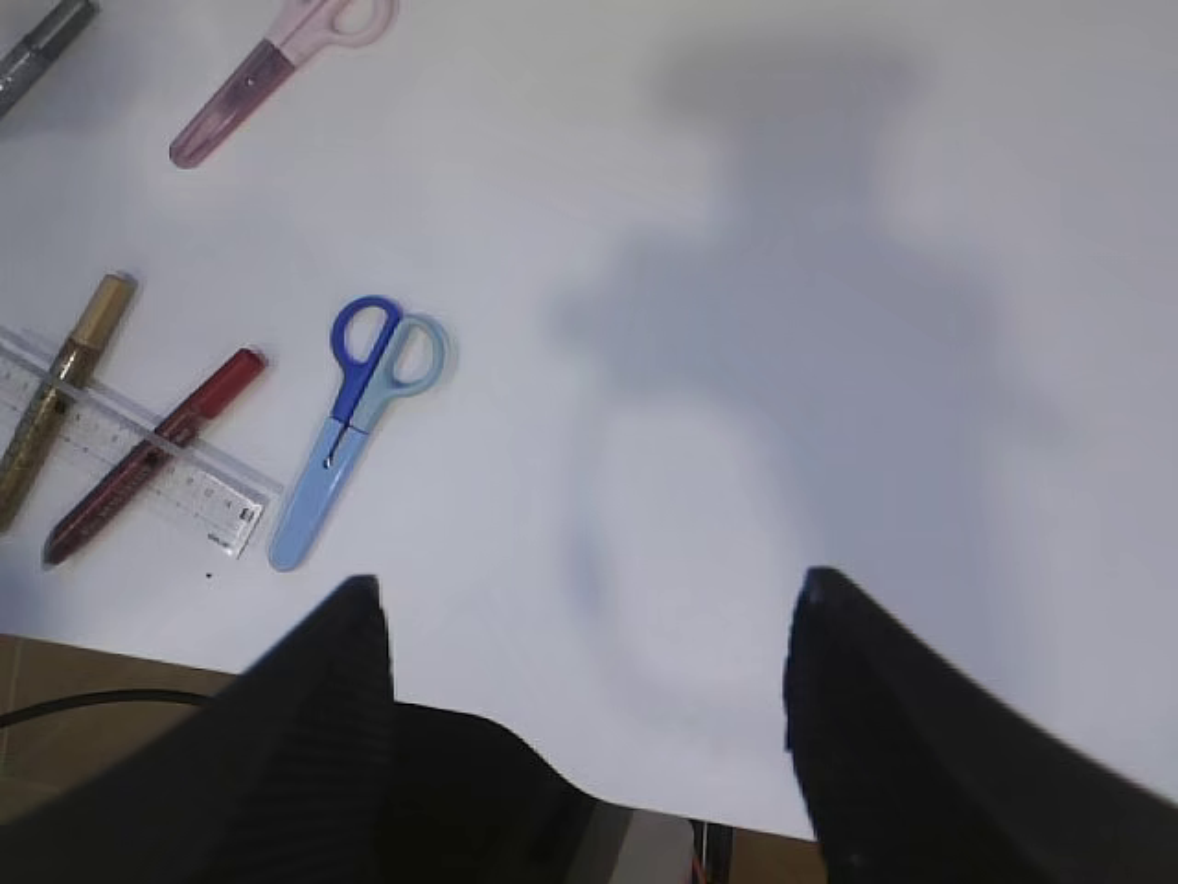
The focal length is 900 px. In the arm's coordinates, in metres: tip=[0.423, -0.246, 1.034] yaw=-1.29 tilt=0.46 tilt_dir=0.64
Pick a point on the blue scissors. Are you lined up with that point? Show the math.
Blue scissors: at (370, 387)
Where the gripper would land: (678, 471)
Offset right in the image ≈ -0.129 m
Offset up in the image ≈ 0.035 m
Image right, in the arm's axes = (cos(yaw), sin(yaw)) = (cos(-1.29), sin(-1.29)) = (0.277, -0.961)
Image up, in the arm's axes = (-sin(yaw), cos(yaw)) = (0.961, 0.277)
Move = offset right * image right + offset up * image up = -0.129 * (0.277, -0.961) + 0.035 * (0.961, 0.277) = (-0.002, 0.134) m
Target = tip + move = (0.423, -0.246) + (-0.002, 0.134) = (0.421, -0.112) m
Length of the move = sqrt((-0.002)^2 + 0.134^2) = 0.134 m
Lined up (within 0.02 m)? 0.134 >= 0.02, so no
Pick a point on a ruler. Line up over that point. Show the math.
Ruler: at (210, 496)
Where the gripper would land: (678, 471)
Offset right in the image ≈ -0.204 m
Offset up in the image ≈ -0.011 m
Image right, in the arm's axes = (cos(yaw), sin(yaw)) = (cos(-1.29), sin(-1.29)) = (0.277, -0.961)
Image up, in the arm's axes = (-sin(yaw), cos(yaw)) = (0.961, 0.277)
Move = offset right * image right + offset up * image up = -0.204 * (0.277, -0.961) + (-0.011) * (0.961, 0.277) = (-0.067, 0.193) m
Target = tip + move = (0.423, -0.246) + (-0.067, 0.193) = (0.356, -0.053) m
Length of the move = sqrt((-0.067)^2 + 0.193^2) = 0.204 m
Lined up before moving (within 0.02 m)? 0.204 >= 0.02, so no
